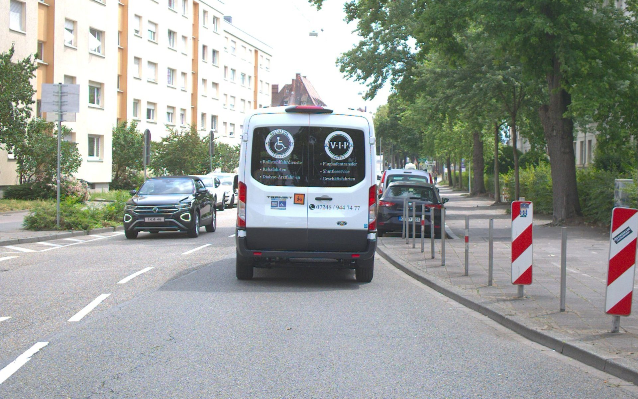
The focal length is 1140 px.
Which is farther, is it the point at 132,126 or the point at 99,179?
the point at 132,126

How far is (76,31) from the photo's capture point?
55452 millimetres

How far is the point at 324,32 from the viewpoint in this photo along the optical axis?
60.9 meters

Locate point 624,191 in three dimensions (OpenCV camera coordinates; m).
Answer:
(7.56, -0.09, 27.99)

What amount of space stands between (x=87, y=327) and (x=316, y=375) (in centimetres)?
327

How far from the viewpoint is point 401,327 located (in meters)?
11.8

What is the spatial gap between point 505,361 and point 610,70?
22.7 meters

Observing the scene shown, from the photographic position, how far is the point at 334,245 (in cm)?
1515

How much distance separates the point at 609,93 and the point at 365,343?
22089 mm

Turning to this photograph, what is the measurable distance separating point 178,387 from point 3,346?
259 centimetres

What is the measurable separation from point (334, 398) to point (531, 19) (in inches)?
922

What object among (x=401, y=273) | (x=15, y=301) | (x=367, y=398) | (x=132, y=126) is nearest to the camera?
(x=367, y=398)

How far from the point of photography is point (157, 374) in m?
8.68

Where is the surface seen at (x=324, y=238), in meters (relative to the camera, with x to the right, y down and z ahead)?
(0.11, 0.57, 15.15)

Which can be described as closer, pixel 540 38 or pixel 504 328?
pixel 504 328

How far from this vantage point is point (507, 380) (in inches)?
345

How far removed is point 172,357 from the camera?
9482 millimetres

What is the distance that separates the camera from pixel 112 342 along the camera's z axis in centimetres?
1018

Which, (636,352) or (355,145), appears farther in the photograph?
(355,145)

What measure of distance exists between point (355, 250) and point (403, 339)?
4385 mm

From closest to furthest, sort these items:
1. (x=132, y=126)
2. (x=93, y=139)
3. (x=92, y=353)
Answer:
(x=92, y=353)
(x=93, y=139)
(x=132, y=126)

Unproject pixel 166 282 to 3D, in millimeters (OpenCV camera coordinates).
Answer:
(-2129, 1225, 16154)

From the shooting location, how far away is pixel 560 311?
12524 millimetres
